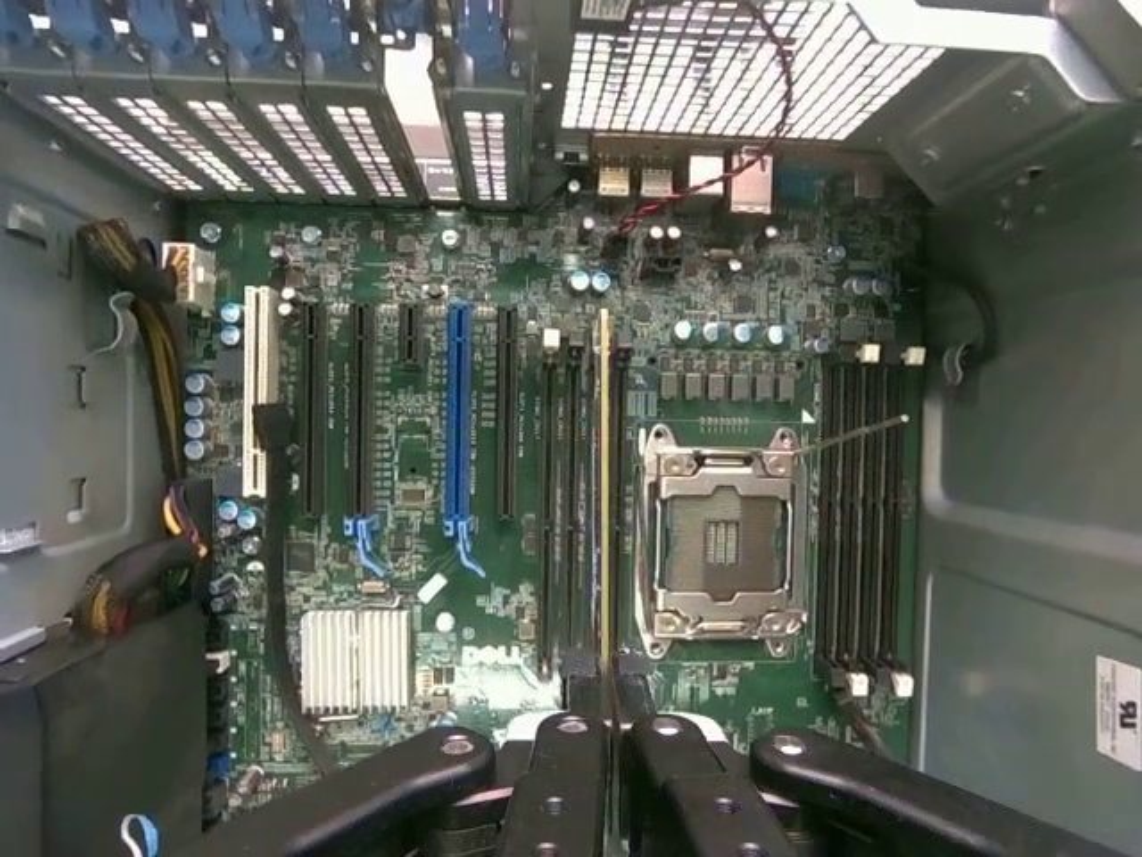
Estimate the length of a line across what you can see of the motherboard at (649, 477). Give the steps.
Actual span ≈ 30.6 cm
Endpoints: (218, 506), (918, 460)
Apparent span = sqrt((918 - 218)^2 + (506 - 460)^2) = 702 px
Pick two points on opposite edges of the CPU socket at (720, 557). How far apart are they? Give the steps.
Actual span ≈ 8.3 cm
Endpoints: (719, 637), (722, 448)
Apparent span = sqrt((722 - 719)^2 + (637 - 448)^2) = 189 px
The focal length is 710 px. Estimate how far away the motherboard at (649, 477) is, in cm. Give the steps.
Distance from the camera = focal length * actual span / apparent span = 710 * 30.6 / 702 = 30.9 cm
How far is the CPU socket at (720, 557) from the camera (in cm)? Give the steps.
Distance from the camera = focal length * actual span / apparent span = 710 * 8.3 / 189 = 31.2 cm
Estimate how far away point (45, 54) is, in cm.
18.6
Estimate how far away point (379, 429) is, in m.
0.302
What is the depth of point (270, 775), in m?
0.302
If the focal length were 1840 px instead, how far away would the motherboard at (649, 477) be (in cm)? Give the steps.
Distance from the camera = focal length * actual span / apparent span = 1840 * 30.6 / 702 = 80.2 cm
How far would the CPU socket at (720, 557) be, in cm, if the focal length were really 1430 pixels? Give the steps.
Distance from the camera = focal length * actual span / apparent span = 1430 * 8.3 / 189 = 62.8 cm
